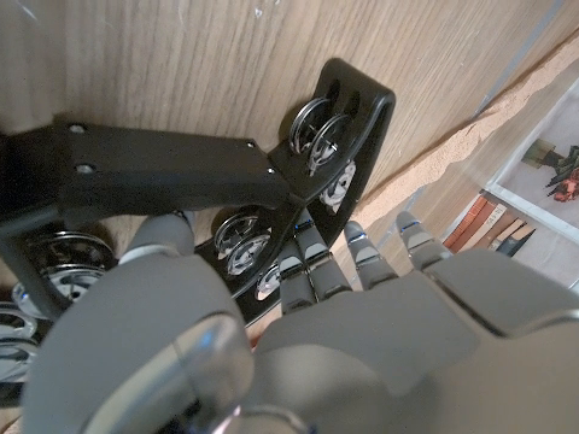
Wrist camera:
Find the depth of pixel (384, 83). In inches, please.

The camera is 8 inches from pixel (384, 83).

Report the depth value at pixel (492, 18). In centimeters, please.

Depth: 21 centimeters.

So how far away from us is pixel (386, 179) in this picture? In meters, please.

Close to 0.28 meters.

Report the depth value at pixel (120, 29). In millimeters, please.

Pixel (120, 29) sits about 106 millimeters away.

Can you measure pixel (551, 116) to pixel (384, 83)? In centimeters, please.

Best guess: 46 centimeters.

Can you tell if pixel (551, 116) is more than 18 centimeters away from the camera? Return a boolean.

True

